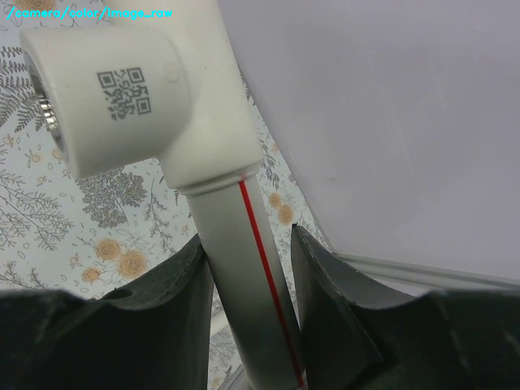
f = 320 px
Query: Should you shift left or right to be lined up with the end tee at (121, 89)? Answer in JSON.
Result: {"answer": "left"}
